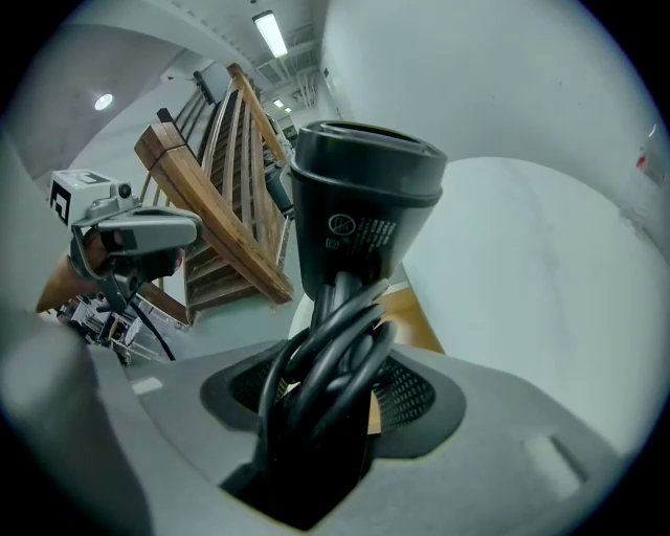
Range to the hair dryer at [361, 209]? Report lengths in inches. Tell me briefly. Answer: From the viewpoint of this photo, the hair dryer at [361, 209] is 2.7 inches away.
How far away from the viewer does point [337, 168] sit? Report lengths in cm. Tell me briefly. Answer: In camera coordinates, point [337, 168] has a depth of 5.9 centimeters.
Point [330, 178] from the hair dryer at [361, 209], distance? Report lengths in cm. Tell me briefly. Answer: Point [330, 178] and the hair dryer at [361, 209] sit about 1.9 centimeters from each other.
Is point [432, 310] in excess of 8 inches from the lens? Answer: no
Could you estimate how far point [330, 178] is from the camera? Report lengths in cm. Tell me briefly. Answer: The camera sees point [330, 178] at a depth of 6.2 centimeters.
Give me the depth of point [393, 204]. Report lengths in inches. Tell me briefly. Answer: Looking through the camera, point [393, 204] is about 2.5 inches away.
